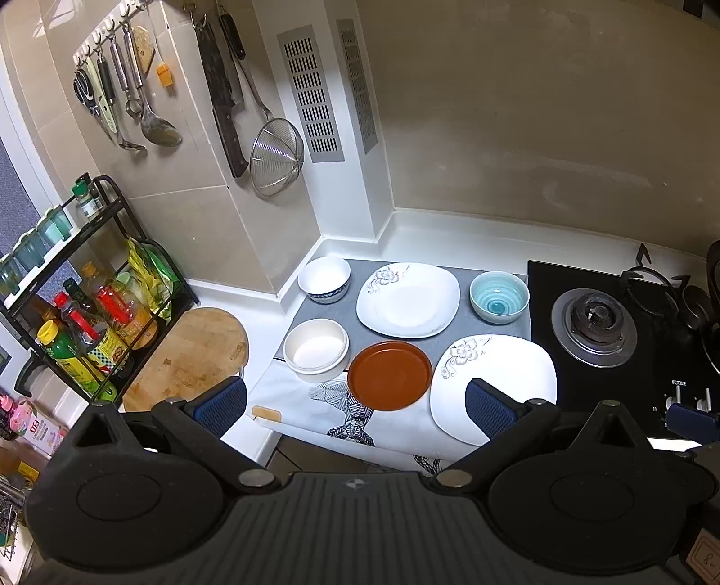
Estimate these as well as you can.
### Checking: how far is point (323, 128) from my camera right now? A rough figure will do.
61 centimeters.

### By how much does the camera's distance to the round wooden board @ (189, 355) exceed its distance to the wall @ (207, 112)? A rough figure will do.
26 centimeters.

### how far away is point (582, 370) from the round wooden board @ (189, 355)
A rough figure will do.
81 centimeters.

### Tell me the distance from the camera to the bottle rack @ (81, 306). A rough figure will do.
56 centimeters.

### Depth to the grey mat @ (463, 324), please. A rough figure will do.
63 centimeters.

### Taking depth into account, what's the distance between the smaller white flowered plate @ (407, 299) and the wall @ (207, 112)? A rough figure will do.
52 centimeters.

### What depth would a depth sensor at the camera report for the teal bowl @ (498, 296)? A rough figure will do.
64 centimeters.

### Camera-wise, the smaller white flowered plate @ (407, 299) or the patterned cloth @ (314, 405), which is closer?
The patterned cloth.

